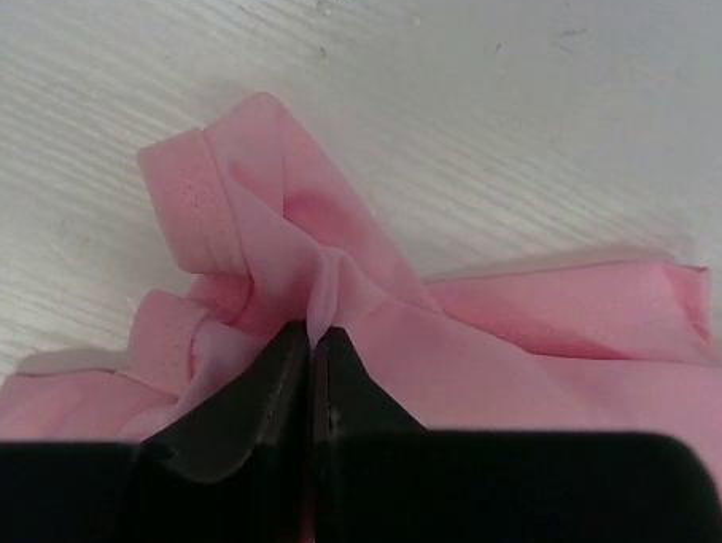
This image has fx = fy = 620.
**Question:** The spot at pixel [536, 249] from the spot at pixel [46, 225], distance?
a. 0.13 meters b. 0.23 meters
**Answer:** a

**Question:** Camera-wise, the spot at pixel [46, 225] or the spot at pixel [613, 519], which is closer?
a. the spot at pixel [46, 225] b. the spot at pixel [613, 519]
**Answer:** b

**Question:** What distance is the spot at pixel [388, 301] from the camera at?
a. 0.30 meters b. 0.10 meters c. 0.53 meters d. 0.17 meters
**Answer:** d

